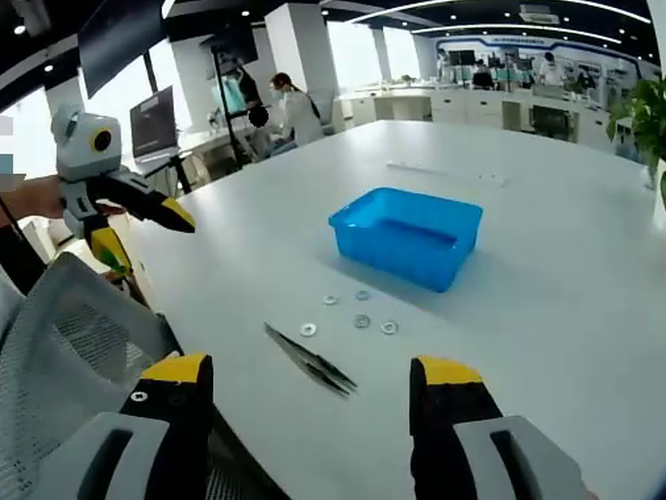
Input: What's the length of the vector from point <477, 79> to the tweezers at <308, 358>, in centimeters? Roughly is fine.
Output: 520 centimeters
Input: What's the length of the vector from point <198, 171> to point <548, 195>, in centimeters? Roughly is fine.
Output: 282 centimeters
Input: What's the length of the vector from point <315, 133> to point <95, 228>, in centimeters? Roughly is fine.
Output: 221 centimeters
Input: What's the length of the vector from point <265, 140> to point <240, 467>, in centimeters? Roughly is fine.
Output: 257 centimeters
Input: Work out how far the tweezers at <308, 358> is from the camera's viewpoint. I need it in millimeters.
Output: 241 millimeters
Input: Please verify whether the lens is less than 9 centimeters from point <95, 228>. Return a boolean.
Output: False
